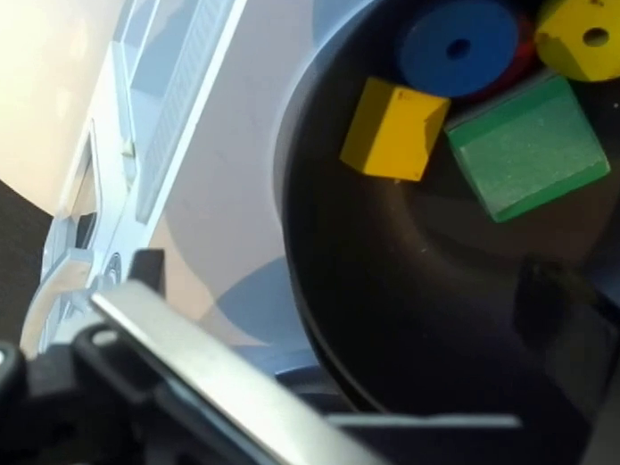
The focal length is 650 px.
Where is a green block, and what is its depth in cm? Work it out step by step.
Pixel: (524, 141)
Edge pixels: (500, 96), (552, 199)
Size in pixels = √((552 - 500)² + (199 - 96)²) = 115 px
Real size ≈ 4.9 cm
Distance = focal length × real size / size in pixels = 650 × 4.9 / 115 = 27.7 cm
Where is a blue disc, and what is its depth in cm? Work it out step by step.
Pixel: (457, 45)
Edge pixels: (397, 57), (519, 34)
Size in pixels = √((519 - 397)² + (57 - 34)²) = 124 px
Real size ≈ 4.7 cm
Distance = focal length × real size / size in pixels = 650 × 4.7 / 124 = 24.6 cm
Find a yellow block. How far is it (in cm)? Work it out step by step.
Pixel: (397, 121)
Edge pixels: (378, 176), (409, 89)
Size in pixels = √((409 - 378)² + (176 - 89)²) = 92 px
Real size ≈ 3.8 cm
Distance = focal length × real size / size in pixels = 650 × 3.8 / 92 = 26.8 cm
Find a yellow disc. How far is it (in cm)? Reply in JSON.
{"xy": [599, 16], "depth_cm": 25.1}
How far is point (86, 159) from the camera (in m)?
0.63
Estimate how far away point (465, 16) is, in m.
0.25
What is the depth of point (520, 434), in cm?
9.3
